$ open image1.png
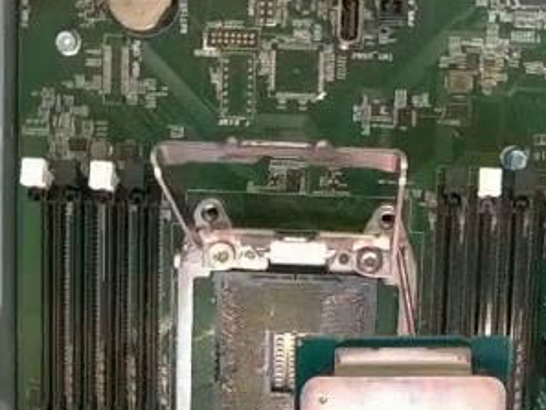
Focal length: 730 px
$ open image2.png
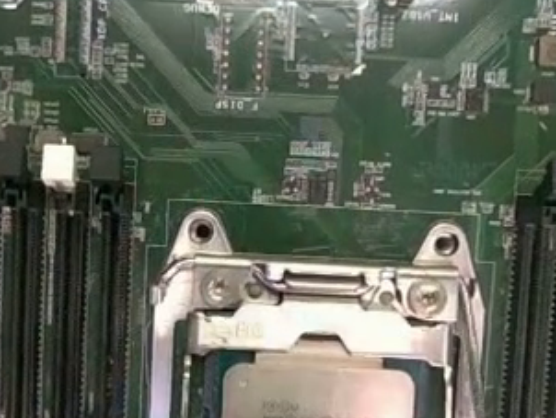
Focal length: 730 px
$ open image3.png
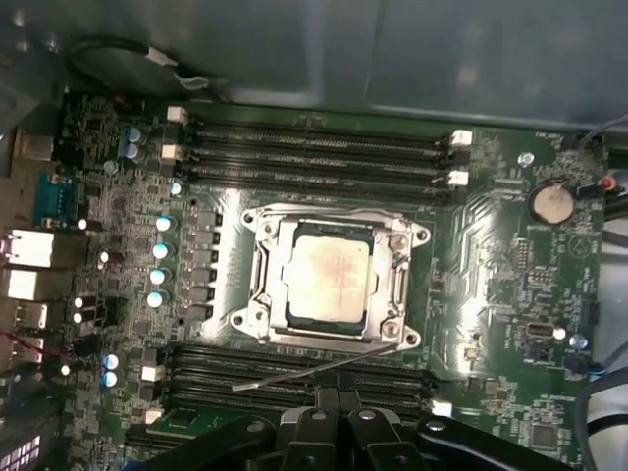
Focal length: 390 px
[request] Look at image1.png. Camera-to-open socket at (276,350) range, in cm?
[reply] 23.6 cm
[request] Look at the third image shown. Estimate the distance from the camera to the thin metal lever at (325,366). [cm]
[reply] 21.0 cm
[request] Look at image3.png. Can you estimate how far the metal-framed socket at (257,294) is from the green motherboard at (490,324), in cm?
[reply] 12.7 cm
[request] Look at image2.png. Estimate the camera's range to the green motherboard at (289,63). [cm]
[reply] 17.1 cm
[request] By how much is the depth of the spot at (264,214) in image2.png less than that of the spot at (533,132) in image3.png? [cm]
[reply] 4.2 cm
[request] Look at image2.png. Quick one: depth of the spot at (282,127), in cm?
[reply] 17.1 cm
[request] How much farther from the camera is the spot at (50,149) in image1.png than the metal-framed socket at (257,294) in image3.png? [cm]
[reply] 3.4 cm
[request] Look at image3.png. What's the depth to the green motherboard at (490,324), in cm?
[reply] 21.0 cm
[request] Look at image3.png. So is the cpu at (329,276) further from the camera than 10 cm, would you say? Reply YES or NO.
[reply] YES
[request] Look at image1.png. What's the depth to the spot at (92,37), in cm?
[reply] 23.8 cm
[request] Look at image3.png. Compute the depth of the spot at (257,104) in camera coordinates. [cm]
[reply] 22.0 cm
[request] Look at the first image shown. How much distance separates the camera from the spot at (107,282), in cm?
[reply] 24.4 cm
